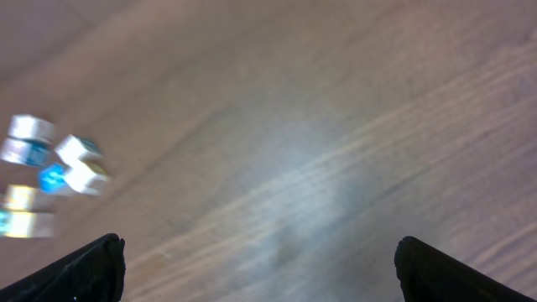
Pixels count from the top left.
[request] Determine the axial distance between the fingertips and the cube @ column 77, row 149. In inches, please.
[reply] Around 9.7 in forward.
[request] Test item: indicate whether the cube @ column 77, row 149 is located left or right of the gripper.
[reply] Going by the photo, left.
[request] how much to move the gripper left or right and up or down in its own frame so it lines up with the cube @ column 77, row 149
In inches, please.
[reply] The gripper should go 9.7 in left and 2.9 in down.
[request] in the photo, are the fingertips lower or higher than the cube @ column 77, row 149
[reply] In the photo, the fingertips appear lower than the cube @ column 77, row 149.
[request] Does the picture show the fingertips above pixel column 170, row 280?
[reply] Yes.
